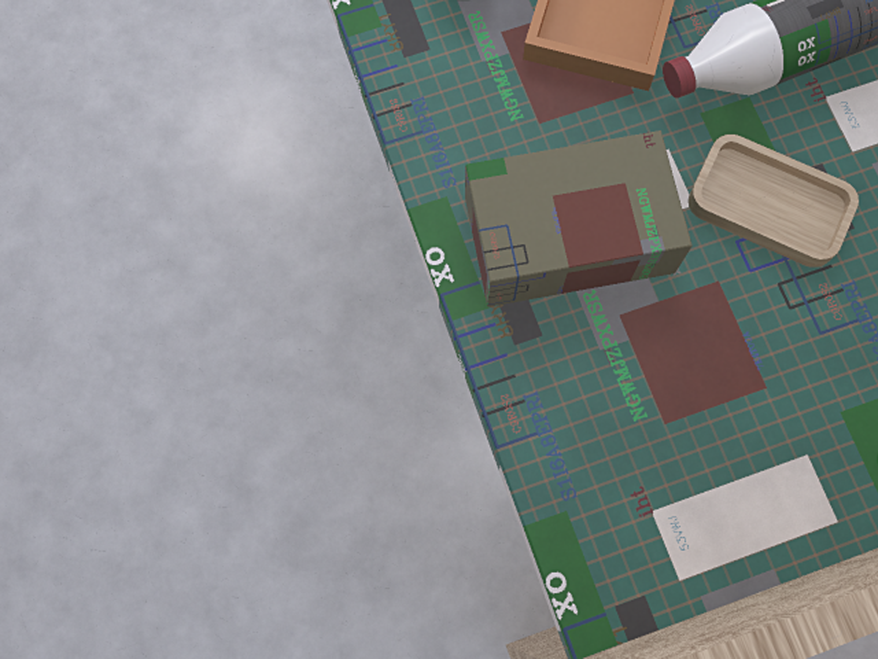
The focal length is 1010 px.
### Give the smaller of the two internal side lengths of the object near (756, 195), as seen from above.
2.3 inches.

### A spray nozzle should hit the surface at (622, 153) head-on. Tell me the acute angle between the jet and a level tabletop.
90°.

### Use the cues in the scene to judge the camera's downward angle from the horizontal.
74°.

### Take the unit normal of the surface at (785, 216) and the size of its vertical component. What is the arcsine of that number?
90°.

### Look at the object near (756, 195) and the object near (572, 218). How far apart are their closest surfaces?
1.0 inches.

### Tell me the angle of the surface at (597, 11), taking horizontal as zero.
0°.

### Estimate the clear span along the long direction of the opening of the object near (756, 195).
4.3 inches.

